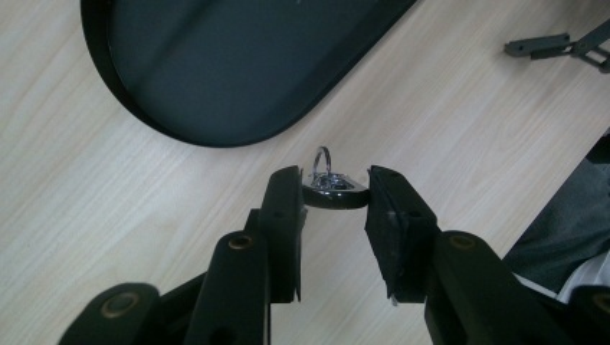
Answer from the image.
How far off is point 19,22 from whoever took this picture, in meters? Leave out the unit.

0.198

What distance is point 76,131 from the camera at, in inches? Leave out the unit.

8.2

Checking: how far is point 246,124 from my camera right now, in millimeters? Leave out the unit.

228

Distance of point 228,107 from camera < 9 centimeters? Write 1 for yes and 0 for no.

0

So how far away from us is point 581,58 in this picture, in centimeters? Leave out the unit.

22.5

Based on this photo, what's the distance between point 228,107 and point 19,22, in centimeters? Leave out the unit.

13.8

